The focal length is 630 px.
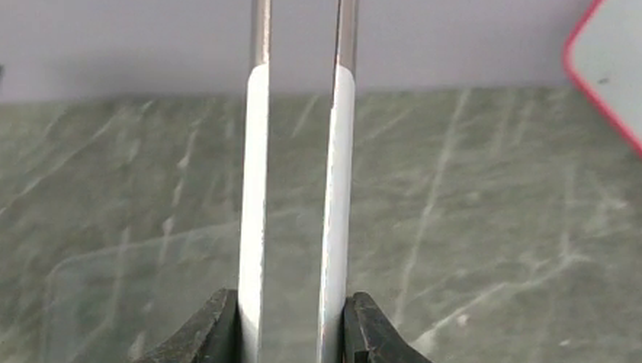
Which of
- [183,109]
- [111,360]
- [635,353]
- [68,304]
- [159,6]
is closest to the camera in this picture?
[635,353]

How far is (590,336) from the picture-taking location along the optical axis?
0.466m

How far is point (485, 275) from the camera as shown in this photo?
50.9 cm

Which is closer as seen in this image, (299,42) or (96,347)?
(96,347)

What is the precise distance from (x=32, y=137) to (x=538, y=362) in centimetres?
54.6

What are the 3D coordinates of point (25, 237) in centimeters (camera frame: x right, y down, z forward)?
(-27.9, 5.3, 59.0)

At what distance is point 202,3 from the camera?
0.594 metres

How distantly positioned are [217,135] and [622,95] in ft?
1.226

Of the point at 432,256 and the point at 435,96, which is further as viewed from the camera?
the point at 435,96

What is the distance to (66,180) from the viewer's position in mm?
628

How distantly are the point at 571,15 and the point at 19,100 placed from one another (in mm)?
583

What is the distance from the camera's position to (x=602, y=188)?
0.547 meters

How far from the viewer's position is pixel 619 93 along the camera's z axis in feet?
1.746

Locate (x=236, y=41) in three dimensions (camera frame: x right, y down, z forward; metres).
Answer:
(-0.083, -0.136, 0.627)

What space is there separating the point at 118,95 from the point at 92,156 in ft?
0.285

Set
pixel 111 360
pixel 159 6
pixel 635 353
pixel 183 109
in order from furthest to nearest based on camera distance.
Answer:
pixel 183 109
pixel 159 6
pixel 111 360
pixel 635 353

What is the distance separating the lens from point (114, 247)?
57.1 centimetres

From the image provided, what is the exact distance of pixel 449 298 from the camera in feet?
1.639

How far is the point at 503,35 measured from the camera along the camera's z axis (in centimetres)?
59.5

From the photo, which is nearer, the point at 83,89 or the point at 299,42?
the point at 299,42

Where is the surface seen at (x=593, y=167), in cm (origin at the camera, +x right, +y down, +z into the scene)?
(24.2, -1.2, 56.1)

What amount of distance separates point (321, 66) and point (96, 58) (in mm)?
234

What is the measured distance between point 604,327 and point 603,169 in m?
0.155
